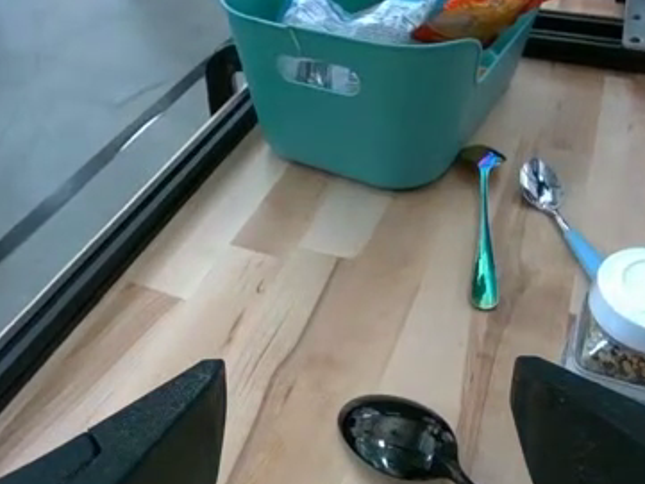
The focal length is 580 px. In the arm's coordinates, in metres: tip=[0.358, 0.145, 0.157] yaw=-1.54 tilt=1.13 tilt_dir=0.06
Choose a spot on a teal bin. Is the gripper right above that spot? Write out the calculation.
Teal bin: pixel (360, 100)
Where the gripper would land: below the picture
Offset right in the picture ≈ 0.010 m
Offset up in the picture ≈ 0.277 m
Picture right, in the arm's axes = (cos(yaw), sin(yaw)) = (cos(-1.54), sin(-1.54)) = (0.031, -1.000)
Picture up, in the arm's axes = (-sin(yaw), cos(yaw)) = (1.000, 0.031)
Move = offset right × picture right + offset up × picture up = 0.010 × (0.031, -1.000) + 0.277 × (1.000, 0.031) = (0.277, -0.001) m
New position = tip + move = (0.358, 0.145) + (0.277, -0.001) = (0.635, 0.144) m
Distance to move = √(0.277² + (-0.001)²) = 0.277 m
Lined up (within 0.02 m)? 0.277 ≥ 0.02, so no
